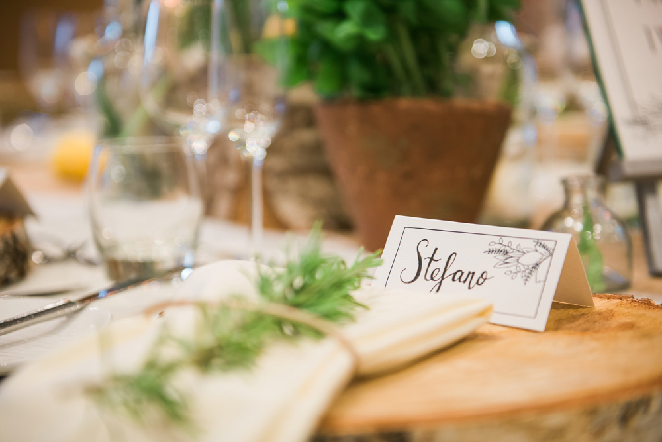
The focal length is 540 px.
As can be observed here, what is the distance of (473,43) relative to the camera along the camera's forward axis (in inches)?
34.0

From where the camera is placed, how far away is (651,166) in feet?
1.90

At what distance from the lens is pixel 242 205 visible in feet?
3.39

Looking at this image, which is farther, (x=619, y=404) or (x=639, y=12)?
(x=639, y=12)

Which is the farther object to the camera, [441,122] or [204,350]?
[441,122]

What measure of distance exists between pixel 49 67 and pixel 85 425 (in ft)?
5.67

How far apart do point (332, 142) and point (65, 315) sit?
16.5 inches

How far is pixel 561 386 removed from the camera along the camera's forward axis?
0.79 ft

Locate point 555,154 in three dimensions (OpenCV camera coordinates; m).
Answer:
(0.76, -0.23, 1.84)

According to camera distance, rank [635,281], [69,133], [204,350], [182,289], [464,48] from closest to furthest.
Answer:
[204,350]
[182,289]
[635,281]
[464,48]
[69,133]

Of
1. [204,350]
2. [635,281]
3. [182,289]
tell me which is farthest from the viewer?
[635,281]

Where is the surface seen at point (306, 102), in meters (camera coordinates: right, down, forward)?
(-0.04, -0.20, 0.91)

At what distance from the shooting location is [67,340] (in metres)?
0.34

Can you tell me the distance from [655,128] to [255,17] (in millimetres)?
468

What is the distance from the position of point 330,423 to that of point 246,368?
0.14ft

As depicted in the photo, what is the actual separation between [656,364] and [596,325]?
67 millimetres

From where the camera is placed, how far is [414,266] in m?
0.37

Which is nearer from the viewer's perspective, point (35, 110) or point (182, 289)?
point (182, 289)

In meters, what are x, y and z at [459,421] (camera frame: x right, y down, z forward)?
(0.05, 0.08, 0.22)

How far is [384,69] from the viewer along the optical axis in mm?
681

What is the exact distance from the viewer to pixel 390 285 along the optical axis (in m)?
0.37

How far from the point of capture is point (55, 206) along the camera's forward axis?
3.73 ft

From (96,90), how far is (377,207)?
0.76 meters
